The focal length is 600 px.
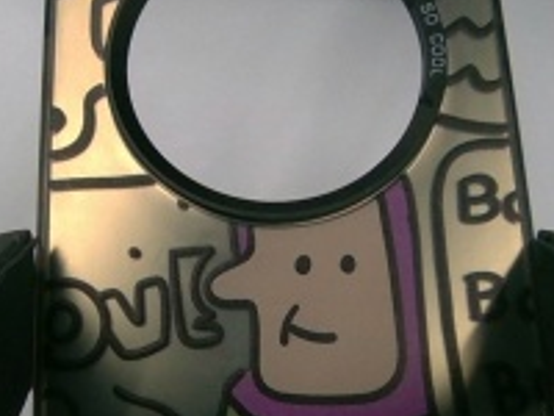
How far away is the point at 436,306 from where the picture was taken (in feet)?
0.287

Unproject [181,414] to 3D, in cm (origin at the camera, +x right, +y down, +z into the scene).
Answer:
(-1.3, 2.9, 8.2)

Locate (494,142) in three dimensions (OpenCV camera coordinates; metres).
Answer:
(0.032, -0.010, 0.095)

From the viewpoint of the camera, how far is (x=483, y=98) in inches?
3.79

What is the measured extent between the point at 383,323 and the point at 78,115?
0.183 ft

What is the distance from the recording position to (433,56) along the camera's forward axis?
0.320 feet

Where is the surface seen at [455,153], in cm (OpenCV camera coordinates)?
(2.6, -0.8, 9.4)

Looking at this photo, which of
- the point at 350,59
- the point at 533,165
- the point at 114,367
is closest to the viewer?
the point at 114,367

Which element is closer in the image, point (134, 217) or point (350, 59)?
point (134, 217)

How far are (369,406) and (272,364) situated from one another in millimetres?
14

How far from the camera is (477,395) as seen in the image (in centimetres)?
8.5

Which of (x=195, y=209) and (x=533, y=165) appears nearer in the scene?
(x=195, y=209)

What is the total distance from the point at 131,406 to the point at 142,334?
0.010 metres

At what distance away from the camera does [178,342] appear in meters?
0.084

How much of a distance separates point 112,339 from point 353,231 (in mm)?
38

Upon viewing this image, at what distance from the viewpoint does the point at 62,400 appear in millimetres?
82

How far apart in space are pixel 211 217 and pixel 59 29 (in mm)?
40

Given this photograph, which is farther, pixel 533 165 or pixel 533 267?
pixel 533 165

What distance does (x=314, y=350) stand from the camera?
85 millimetres

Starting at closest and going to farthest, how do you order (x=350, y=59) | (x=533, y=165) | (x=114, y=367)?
1. (x=114, y=367)
2. (x=533, y=165)
3. (x=350, y=59)

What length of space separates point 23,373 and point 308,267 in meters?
0.043

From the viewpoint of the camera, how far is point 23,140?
239 millimetres

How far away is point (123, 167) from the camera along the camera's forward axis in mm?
91
